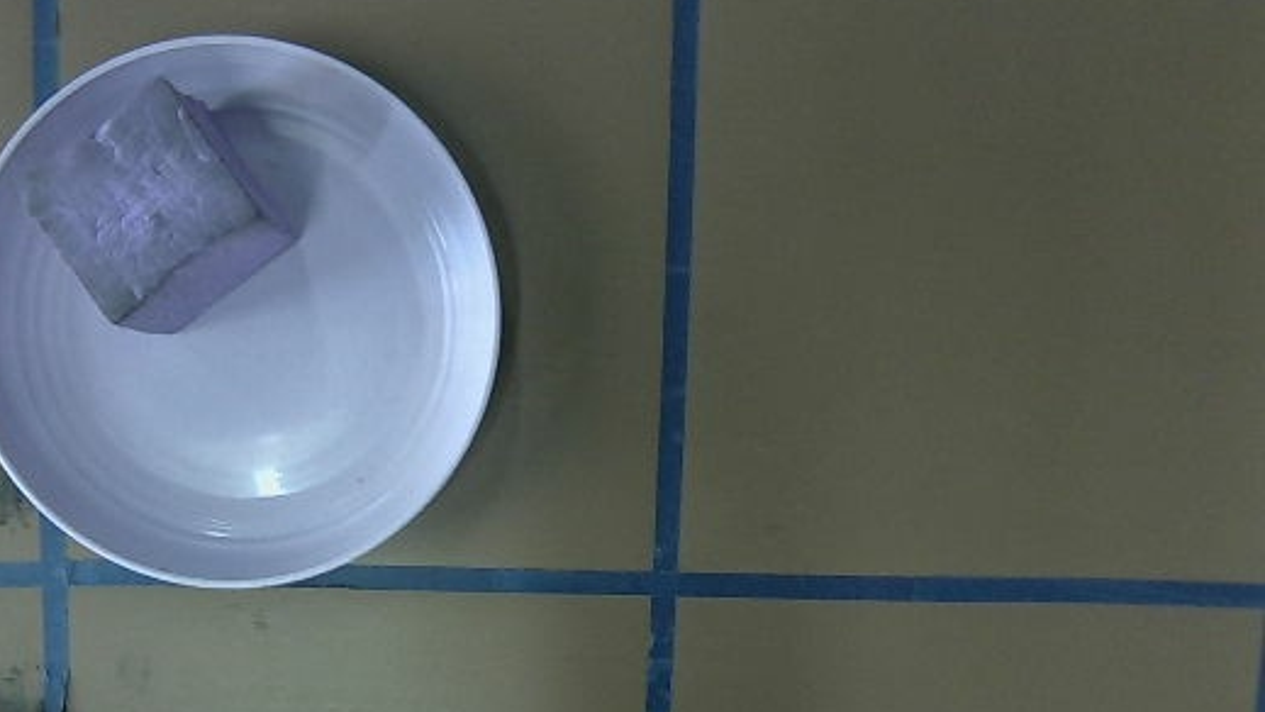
At the same range, which of the plate at column 249, row 447 or the light purple block at column 152, row 208 would return fewer points to a depth camera? Answer: The light purple block.
To tow the plate at column 249, row 447 toward the nearer side edge of the picture, do you pull it right? Answer: No.
If a slot were just wide enough for the plate at column 249, row 447 to pass through, could the light purple block at column 152, row 208 pass through it too? Answer: Yes.
